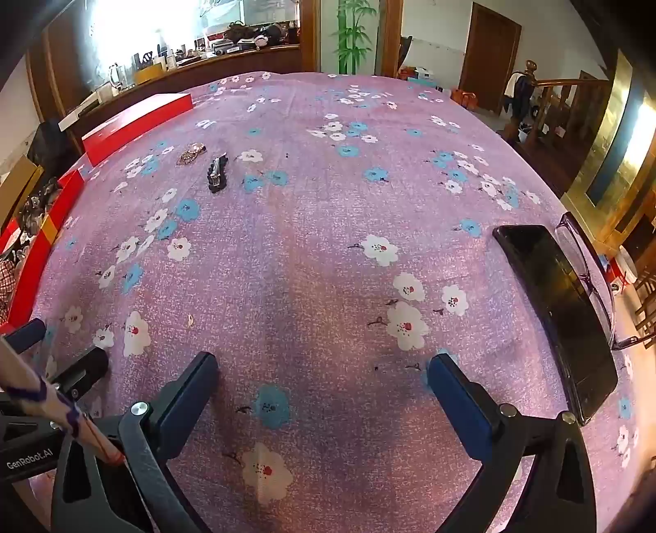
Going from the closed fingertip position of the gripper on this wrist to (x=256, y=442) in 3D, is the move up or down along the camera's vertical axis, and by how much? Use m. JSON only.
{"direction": "down", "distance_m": 0.033}

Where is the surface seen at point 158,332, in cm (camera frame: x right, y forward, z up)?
(-9.3, 11.8, -2.8)

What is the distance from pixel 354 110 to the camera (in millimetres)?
301

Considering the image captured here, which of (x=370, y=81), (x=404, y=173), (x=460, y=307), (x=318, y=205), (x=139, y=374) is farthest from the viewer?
(x=370, y=81)

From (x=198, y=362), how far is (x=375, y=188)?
6.73 inches

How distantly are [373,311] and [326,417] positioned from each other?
5.8 centimetres

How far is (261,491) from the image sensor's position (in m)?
0.078

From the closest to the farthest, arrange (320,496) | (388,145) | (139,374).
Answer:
(320,496) → (139,374) → (388,145)

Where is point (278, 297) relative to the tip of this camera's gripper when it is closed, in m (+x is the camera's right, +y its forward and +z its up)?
(-0.025, 0.003, 0.029)

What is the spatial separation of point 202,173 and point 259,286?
0.152 metres

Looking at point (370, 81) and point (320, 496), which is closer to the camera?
point (320, 496)

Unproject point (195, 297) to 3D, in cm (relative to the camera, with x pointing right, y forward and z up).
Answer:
(-7.4, 13.2, -0.8)

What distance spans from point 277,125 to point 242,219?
0.178 metres

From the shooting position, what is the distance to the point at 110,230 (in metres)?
0.169

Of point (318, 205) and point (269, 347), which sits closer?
point (269, 347)

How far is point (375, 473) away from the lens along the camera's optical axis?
8.4 centimetres

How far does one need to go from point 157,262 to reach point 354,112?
0.311 meters

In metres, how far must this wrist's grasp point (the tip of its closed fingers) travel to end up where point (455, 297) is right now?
0.081

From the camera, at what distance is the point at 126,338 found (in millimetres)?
107

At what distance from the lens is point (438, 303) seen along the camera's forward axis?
13.1 centimetres

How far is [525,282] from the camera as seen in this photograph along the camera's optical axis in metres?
0.133

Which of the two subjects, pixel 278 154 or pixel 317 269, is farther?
pixel 278 154

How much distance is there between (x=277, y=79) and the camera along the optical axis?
0.430 m

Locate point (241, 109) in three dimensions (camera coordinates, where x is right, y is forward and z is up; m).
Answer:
(-0.131, 0.315, 0.277)

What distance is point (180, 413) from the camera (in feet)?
0.222

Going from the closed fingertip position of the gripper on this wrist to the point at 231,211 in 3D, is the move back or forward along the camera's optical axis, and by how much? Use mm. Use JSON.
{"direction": "forward", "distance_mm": 42}

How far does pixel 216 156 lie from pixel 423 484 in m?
0.309
